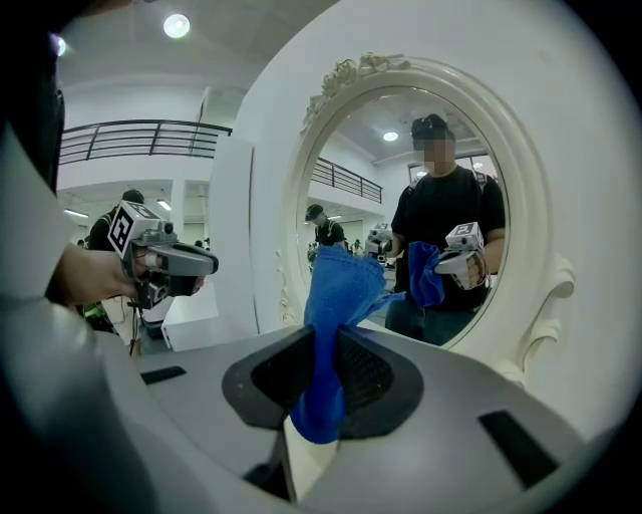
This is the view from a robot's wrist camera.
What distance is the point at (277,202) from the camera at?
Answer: ~628 mm
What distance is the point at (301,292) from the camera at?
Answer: ~427 mm
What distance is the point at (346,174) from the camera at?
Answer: ~4325 mm
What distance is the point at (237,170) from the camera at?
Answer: ~861 mm
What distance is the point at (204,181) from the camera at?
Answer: ~2437 mm
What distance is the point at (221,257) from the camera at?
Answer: ~834 mm
